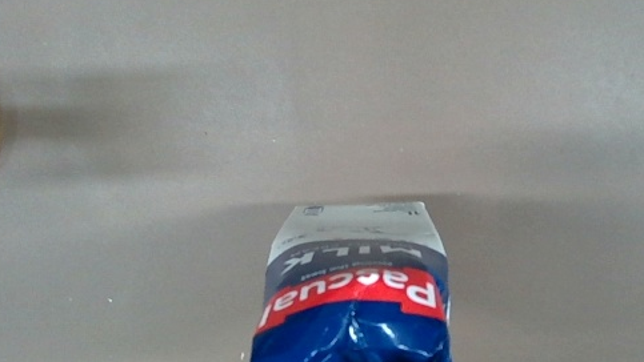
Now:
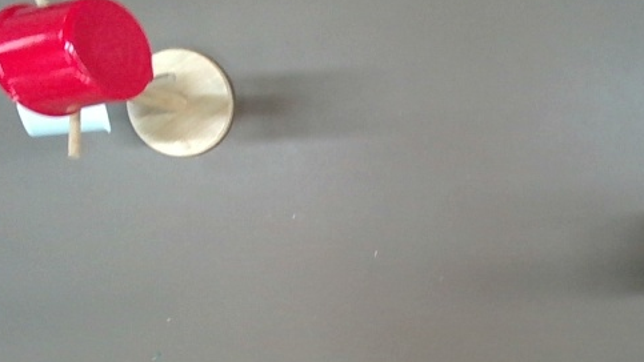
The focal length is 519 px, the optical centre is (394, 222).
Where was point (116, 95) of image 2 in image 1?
out of view
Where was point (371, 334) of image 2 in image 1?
out of view
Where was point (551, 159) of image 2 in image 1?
[514, 212]
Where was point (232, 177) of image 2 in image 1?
[7, 239]
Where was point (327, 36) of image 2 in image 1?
[150, 10]
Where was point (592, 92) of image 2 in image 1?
[580, 109]
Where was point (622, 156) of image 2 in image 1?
[621, 208]
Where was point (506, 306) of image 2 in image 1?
out of view
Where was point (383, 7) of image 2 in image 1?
out of view
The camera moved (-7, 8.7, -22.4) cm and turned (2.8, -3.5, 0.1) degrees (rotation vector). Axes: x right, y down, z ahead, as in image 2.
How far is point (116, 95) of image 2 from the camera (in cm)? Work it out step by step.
Same point in image 1: out of view, so can't triangulate
Depth by eye ≈ 34.6 cm
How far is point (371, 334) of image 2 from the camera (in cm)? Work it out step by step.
Same point in image 1: out of view, so can't triangulate
Depth by eye ≈ 64.4 cm
